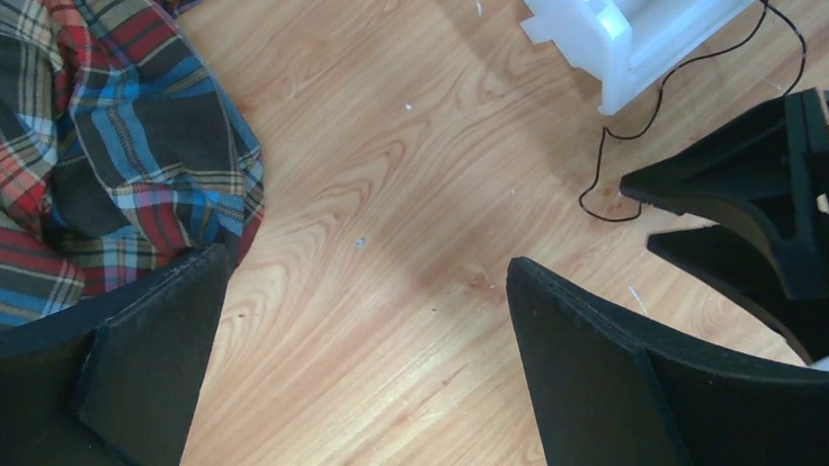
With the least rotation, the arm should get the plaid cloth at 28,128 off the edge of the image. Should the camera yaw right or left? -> Right.
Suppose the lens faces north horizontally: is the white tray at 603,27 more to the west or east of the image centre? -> East.
